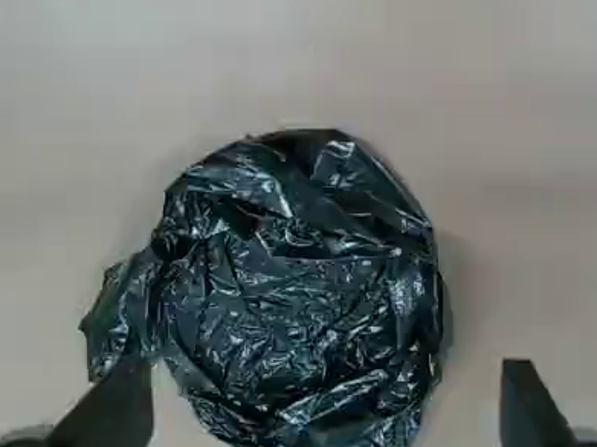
<question>closer one? the spot at pixel <122, 339> / the spot at pixel <409, 144></question>
<answer>the spot at pixel <409, 144></answer>
<question>The spot at pixel <217, 51>: more than 30 centimeters from the lens or not? Reply YES or NO.</question>
<answer>YES</answer>
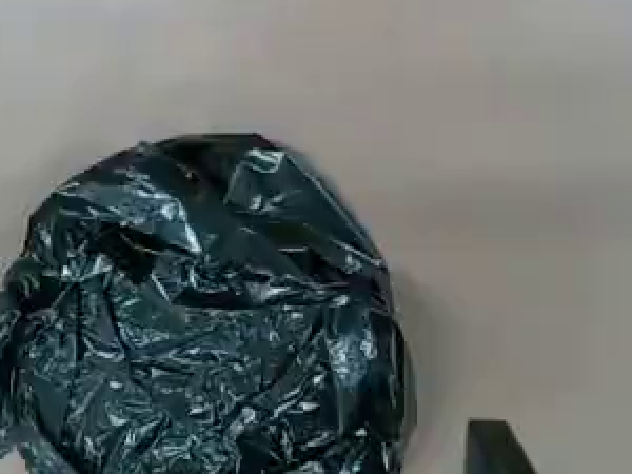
<question>The spot at pixel <376, 91>: more than 50 centimeters from the lens or not? Reply YES or NO.</question>
<answer>YES</answer>
